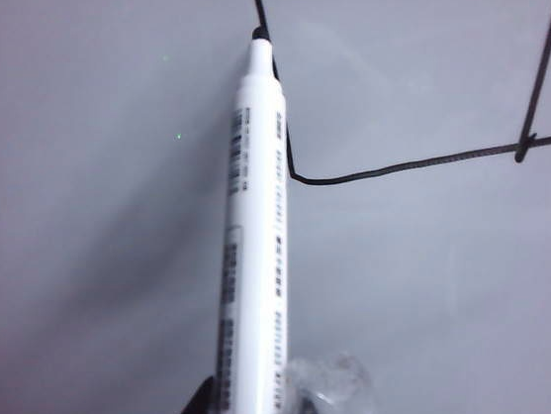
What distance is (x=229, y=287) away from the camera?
9.5 cm

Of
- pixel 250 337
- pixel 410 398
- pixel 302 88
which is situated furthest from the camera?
pixel 410 398

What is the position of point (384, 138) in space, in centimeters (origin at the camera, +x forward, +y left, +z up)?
(15.6, -3.8, 2.4)

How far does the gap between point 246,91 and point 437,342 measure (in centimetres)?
14.6

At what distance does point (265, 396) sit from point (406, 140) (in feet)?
0.34

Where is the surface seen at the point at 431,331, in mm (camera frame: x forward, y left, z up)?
(195, -69, -55)

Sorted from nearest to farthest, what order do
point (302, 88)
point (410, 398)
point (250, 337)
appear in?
point (250, 337) → point (302, 88) → point (410, 398)

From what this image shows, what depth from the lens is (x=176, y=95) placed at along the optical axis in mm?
167

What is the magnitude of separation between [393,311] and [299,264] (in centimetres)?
4.6

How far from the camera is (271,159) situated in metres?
0.11

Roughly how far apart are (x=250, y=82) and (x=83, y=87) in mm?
90

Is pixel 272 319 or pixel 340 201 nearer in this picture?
pixel 272 319

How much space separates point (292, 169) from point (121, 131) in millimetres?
70

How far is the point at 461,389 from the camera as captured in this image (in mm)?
209

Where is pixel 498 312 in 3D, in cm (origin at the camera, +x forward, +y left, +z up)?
(18.1, -9.1, -4.3)

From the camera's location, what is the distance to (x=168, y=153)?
7.13 inches

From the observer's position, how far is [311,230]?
0.598 feet

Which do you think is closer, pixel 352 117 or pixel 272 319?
pixel 272 319

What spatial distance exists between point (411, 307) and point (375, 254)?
32 millimetres

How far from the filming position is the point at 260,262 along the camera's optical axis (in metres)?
0.10

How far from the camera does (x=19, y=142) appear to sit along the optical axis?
0.20m

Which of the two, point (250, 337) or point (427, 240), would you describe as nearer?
point (250, 337)

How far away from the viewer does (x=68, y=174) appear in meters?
0.20
